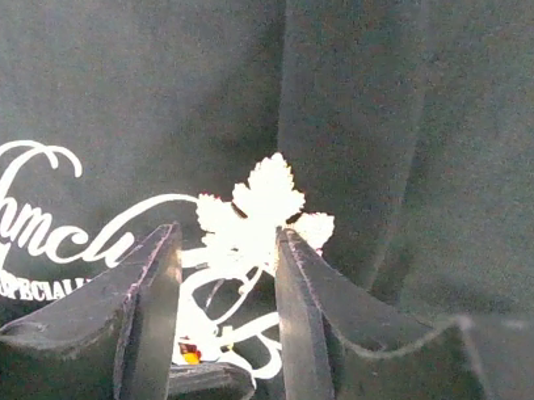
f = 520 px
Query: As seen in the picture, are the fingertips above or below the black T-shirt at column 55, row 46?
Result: below
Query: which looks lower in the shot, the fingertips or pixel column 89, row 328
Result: pixel column 89, row 328
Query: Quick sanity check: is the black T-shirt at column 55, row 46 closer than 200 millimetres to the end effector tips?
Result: yep
